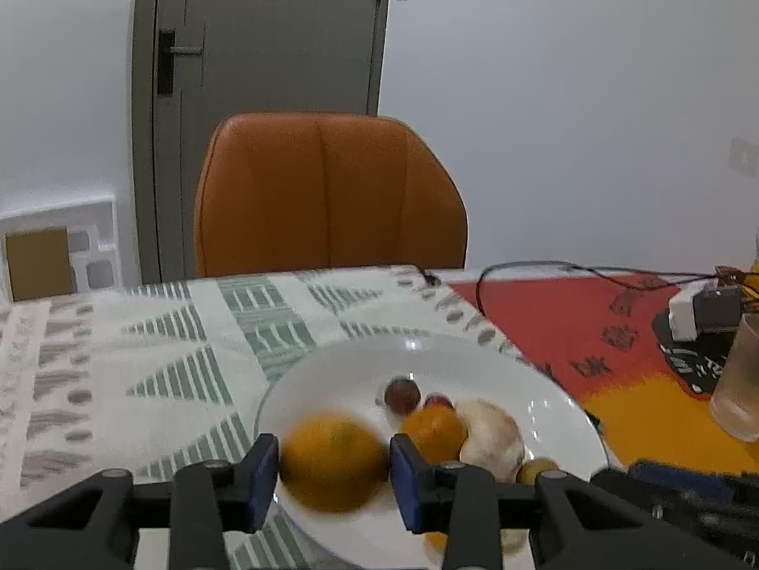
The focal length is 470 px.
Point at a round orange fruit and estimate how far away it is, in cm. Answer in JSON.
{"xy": [333, 462], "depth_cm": 13.1}
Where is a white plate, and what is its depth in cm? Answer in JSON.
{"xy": [346, 375], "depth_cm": 30.2}
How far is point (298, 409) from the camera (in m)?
0.267
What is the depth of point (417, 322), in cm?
41.4
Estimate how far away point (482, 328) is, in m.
0.389
